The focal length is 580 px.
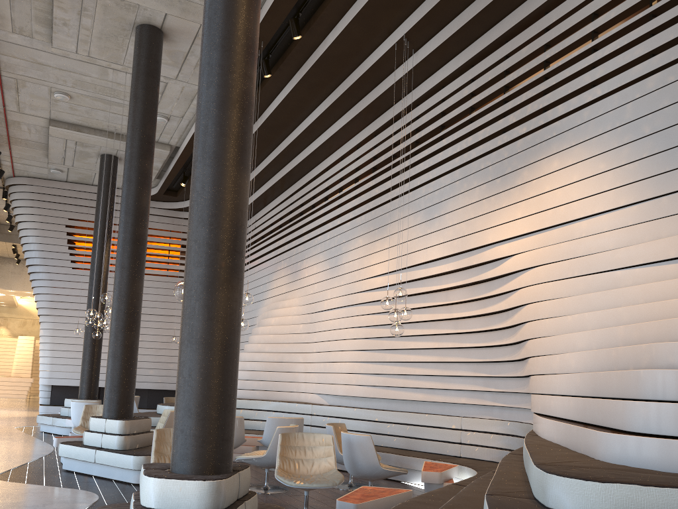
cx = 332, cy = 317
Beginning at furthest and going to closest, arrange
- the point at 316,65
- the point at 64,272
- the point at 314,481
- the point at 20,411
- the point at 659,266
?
1. the point at 20,411
2. the point at 64,272
3. the point at 316,65
4. the point at 314,481
5. the point at 659,266

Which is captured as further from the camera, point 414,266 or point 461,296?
point 414,266

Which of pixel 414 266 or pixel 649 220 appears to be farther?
pixel 414 266

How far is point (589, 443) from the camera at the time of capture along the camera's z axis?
11.4 ft

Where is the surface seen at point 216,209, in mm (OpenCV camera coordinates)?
(-713, -663, 3587)

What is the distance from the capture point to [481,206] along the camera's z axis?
663 cm

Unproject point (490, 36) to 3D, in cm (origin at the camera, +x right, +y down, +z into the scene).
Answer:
(182, -322, 669)

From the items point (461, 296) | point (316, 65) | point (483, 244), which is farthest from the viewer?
point (316, 65)

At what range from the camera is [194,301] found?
3.54m

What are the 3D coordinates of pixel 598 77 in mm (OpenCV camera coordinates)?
(2426, -2186, 5324)

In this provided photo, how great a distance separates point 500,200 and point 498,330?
1.56 meters

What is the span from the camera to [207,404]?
3.46m

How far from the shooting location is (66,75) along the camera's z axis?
9.67 meters

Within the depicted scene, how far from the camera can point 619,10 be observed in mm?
5246

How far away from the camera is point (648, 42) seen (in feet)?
16.0

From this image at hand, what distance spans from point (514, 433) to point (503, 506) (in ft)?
15.0

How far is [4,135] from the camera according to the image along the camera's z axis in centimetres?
1229

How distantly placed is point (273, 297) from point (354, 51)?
19.0ft

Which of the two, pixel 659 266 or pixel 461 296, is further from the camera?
pixel 461 296

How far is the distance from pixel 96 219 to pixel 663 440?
12080mm

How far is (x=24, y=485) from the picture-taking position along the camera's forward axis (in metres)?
6.47

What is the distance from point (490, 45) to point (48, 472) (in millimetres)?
7488

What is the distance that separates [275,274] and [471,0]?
7.14 m
